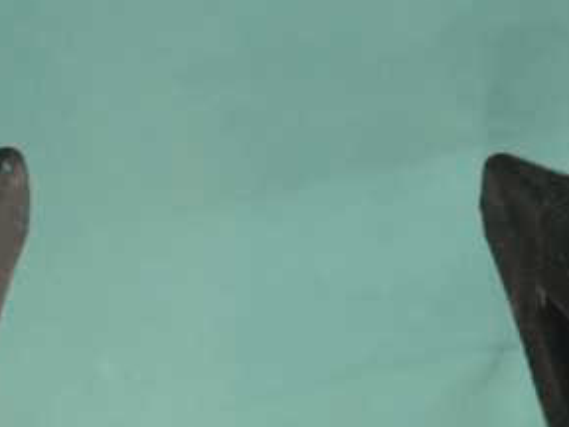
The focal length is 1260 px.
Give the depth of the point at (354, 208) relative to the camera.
42.5cm.
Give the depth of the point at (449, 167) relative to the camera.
42.5cm.
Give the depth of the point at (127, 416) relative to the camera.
44.7cm.
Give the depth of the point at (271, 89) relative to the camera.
39.9cm.
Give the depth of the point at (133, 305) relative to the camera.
42.7cm.
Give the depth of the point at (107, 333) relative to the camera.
43.0cm.
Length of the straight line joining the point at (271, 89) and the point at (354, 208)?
5.3cm.
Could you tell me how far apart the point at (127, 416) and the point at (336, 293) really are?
8.6cm.
